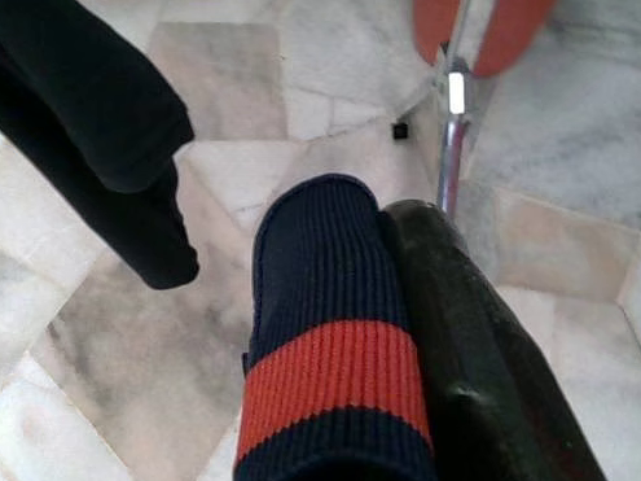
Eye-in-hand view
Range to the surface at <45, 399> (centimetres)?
72.3 centimetres
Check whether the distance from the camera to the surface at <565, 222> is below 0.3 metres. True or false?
false
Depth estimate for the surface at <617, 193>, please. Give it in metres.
0.806 metres
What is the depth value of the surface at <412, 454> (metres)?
0.080 metres
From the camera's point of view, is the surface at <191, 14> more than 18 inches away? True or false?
true
